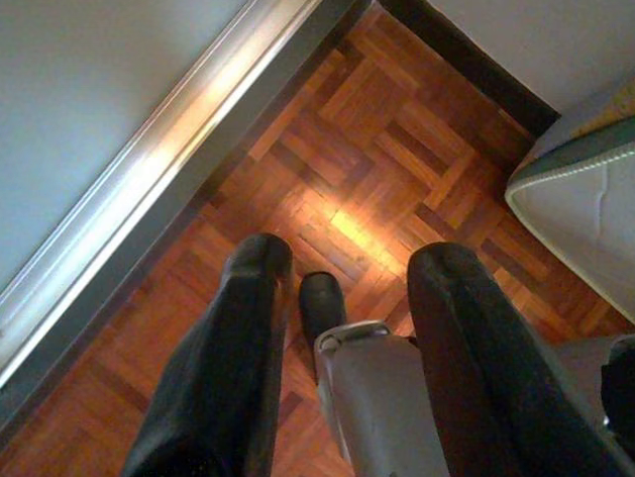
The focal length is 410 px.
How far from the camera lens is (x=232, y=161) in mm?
650

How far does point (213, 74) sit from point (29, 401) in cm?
52.9

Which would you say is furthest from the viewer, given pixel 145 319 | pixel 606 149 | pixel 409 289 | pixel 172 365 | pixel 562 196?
pixel 145 319

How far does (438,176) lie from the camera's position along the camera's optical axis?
687mm

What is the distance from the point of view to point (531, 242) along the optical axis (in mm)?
693

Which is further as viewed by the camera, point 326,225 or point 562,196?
point 326,225

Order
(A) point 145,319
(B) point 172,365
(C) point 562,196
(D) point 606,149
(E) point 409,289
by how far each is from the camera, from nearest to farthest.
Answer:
(B) point 172,365
(E) point 409,289
(D) point 606,149
(C) point 562,196
(A) point 145,319

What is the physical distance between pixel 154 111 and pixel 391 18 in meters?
0.430

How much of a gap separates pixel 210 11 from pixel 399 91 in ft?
1.112

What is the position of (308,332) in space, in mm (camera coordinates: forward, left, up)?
(622, 14, -143)

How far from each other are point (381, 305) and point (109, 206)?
427mm

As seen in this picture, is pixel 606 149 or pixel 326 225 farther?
pixel 326 225

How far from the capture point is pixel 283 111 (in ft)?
2.216

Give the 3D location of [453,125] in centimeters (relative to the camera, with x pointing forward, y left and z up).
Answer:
(69.1, -23.1, 19.1)

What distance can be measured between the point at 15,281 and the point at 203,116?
304 mm

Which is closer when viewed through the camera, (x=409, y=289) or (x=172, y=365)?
(x=172, y=365)

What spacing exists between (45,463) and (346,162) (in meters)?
0.661

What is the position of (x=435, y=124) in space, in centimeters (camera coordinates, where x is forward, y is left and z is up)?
(68.9, -19.9, 19.2)

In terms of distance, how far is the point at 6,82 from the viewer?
297mm

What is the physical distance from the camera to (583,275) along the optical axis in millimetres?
680

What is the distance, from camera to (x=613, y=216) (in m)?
0.503

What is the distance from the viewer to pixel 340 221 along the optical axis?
67.4cm

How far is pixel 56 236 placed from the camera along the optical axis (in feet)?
1.639
